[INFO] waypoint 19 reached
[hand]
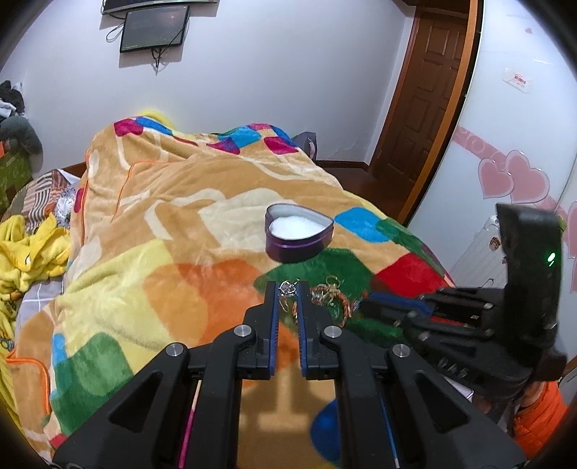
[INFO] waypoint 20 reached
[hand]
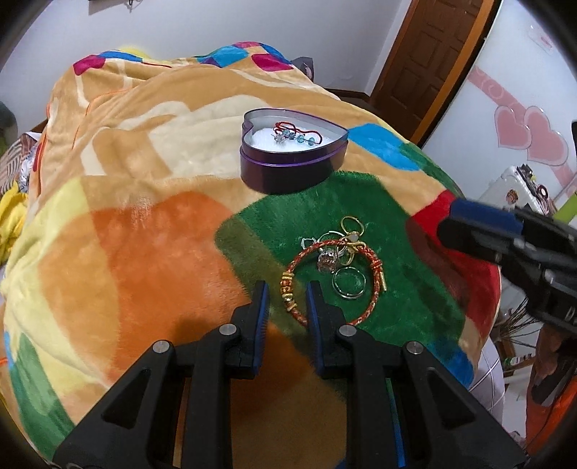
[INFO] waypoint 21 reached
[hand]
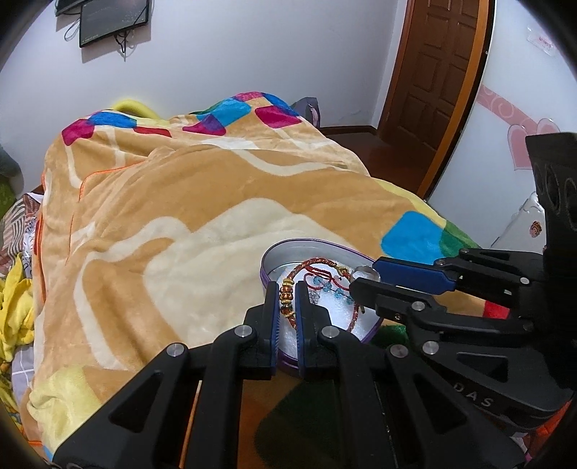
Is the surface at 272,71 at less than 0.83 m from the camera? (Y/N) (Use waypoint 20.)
Y
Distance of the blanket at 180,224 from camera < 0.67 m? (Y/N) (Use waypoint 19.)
Y
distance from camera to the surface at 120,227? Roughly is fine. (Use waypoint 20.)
0.1 m
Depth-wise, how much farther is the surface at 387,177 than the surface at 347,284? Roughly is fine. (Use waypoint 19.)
1.8 m
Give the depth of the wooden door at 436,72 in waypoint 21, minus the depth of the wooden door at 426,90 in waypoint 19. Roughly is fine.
-0.3 m
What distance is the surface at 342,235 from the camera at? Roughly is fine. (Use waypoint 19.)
0.3 m
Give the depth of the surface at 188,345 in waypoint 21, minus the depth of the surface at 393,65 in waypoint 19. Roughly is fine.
-1.4 m
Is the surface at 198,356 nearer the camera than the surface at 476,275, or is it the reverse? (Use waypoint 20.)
the surface at 198,356
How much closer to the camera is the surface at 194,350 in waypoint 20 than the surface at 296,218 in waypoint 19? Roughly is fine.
0.3 m
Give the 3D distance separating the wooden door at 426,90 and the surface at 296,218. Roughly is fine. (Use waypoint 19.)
2.0 m
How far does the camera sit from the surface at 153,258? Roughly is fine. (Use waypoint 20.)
0.1 m
